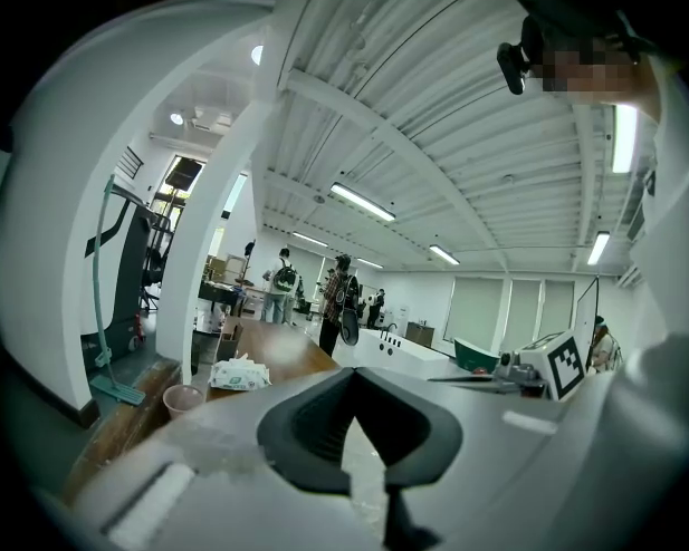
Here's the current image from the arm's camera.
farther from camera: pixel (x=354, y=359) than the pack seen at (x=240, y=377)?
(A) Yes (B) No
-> A
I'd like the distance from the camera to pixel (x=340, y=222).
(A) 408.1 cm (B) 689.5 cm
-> A
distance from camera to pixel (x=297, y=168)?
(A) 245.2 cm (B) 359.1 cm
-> A
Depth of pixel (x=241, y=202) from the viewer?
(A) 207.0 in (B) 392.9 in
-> A
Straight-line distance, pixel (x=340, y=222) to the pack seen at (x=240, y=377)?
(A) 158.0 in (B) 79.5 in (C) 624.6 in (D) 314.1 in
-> A
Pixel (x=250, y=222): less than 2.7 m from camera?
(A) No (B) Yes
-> A
